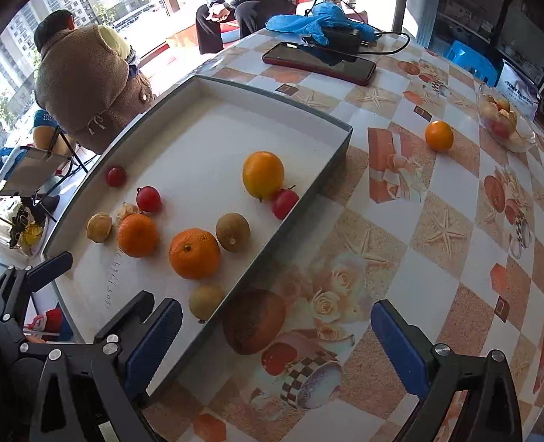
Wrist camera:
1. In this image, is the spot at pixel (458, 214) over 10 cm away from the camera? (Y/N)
Y.
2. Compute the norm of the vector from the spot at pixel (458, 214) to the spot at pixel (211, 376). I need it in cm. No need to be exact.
26 cm.
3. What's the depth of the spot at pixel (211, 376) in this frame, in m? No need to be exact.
0.14 m.
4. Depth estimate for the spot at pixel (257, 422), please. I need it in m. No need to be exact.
0.12 m.
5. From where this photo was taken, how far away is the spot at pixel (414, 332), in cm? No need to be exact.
7 cm.
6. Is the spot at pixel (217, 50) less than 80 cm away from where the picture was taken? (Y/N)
N.
